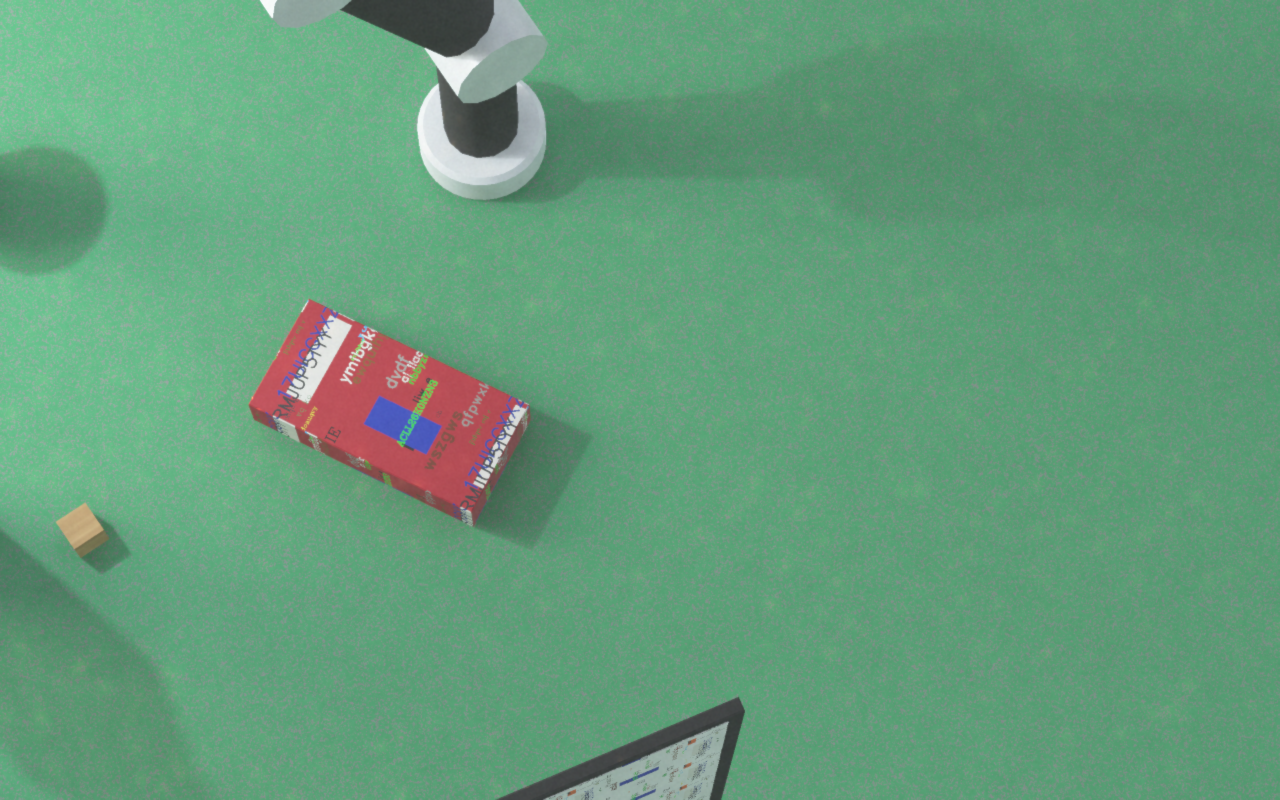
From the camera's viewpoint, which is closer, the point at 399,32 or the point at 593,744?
the point at 399,32

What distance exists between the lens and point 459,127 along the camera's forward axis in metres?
1.873

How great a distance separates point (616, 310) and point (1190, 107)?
0.441 metres

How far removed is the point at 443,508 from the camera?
186.1cm

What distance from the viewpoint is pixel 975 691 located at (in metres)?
1.841

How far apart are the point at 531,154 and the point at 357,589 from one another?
32.7 centimetres

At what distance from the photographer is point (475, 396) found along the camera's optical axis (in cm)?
186.1

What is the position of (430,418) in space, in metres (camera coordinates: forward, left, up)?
(1.856, 0.141, -0.012)

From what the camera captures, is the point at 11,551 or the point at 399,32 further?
the point at 11,551

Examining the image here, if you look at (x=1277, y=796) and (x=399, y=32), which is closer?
(x=399, y=32)

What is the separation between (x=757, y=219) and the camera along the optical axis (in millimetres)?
1943

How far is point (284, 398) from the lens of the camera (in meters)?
1.858

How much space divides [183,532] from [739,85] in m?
0.507

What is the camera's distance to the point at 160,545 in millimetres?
1862

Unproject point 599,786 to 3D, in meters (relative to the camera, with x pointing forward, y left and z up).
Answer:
(1.404, 0.021, -0.197)

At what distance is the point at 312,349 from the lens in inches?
73.60

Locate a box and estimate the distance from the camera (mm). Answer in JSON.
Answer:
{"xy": [390, 412], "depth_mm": 1857}

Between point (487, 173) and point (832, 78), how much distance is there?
0.865 ft
